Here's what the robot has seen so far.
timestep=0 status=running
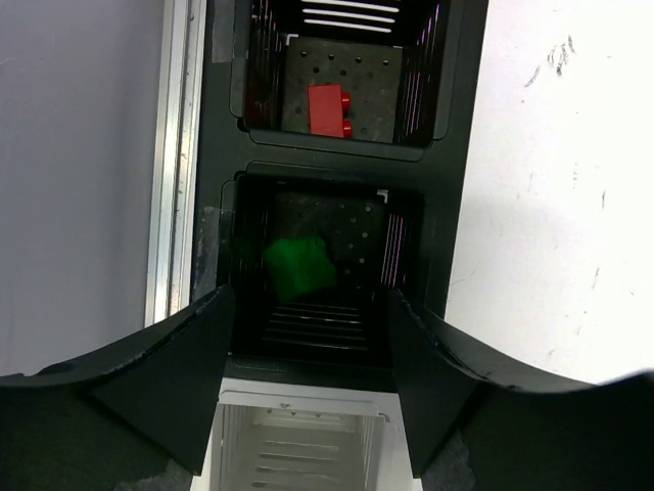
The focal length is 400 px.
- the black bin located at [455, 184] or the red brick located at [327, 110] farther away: the red brick
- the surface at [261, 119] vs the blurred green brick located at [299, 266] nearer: the surface at [261, 119]
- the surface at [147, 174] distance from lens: 31 cm
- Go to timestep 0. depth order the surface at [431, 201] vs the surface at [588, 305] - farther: the surface at [588, 305]
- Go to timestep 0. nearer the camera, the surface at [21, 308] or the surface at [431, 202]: the surface at [431, 202]
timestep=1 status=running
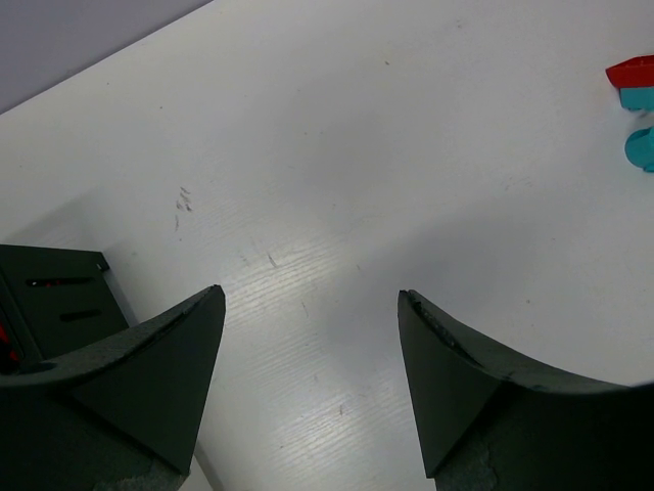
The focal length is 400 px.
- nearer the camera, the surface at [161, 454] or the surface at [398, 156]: the surface at [161, 454]
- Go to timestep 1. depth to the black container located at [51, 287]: 30 cm
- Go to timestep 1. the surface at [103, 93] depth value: 41 cm
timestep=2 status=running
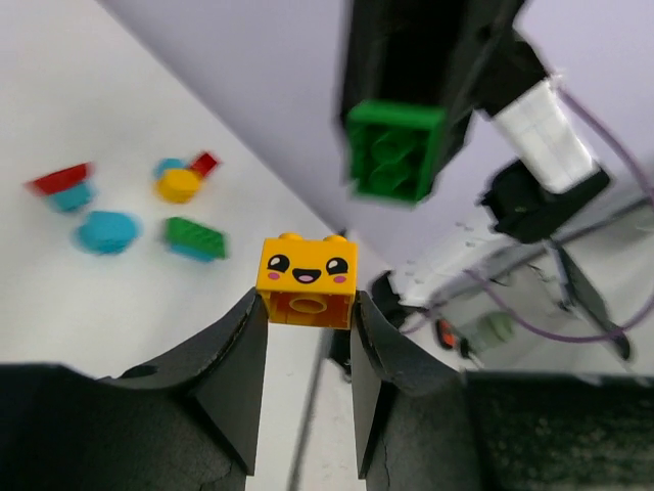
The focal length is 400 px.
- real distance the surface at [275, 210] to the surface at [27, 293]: 46 cm
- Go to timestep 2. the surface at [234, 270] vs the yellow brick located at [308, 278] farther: the surface at [234, 270]
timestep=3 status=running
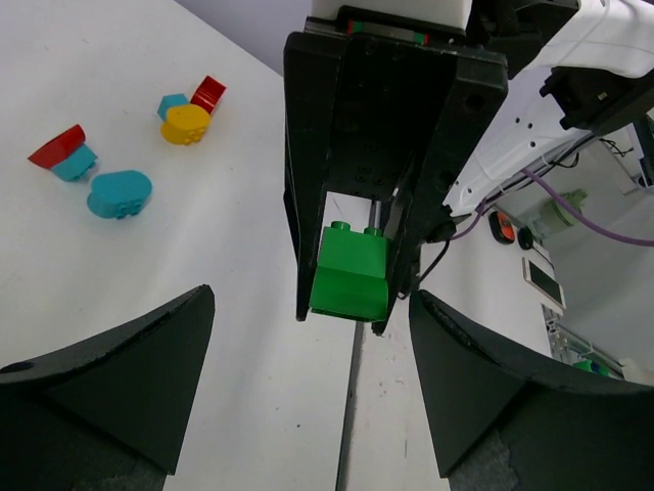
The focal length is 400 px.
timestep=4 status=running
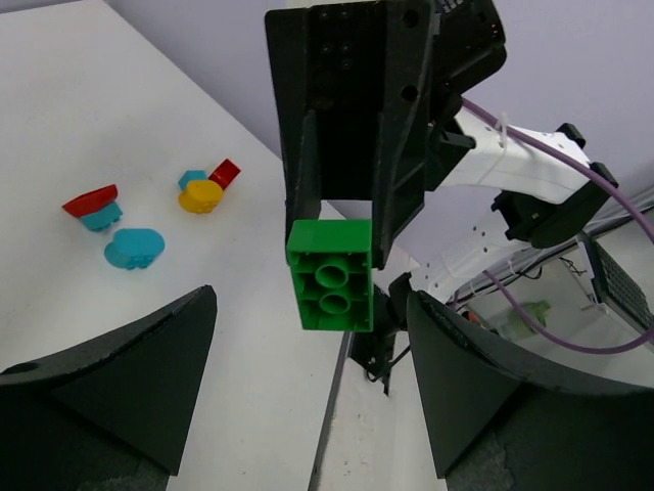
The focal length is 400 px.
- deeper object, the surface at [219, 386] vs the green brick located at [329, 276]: the surface at [219, 386]
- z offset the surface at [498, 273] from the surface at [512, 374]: 86 cm
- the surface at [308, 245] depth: 15 cm
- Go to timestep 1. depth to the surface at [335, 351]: 38 cm
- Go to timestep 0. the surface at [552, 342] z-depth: 30 cm
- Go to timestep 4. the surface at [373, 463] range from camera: 59 cm
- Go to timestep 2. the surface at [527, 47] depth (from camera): 30 cm
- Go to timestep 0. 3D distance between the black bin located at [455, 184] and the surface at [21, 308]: 22 cm
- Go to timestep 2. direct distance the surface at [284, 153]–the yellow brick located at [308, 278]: 77 cm
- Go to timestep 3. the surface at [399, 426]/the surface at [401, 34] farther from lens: the surface at [399, 426]
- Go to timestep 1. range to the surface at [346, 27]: 40 cm
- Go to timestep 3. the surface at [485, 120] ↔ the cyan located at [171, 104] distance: 48 cm
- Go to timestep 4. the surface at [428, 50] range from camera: 18 cm
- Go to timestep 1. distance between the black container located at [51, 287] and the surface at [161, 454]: 27 cm
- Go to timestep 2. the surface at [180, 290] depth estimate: 51 cm
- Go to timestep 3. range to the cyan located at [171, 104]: 53 cm
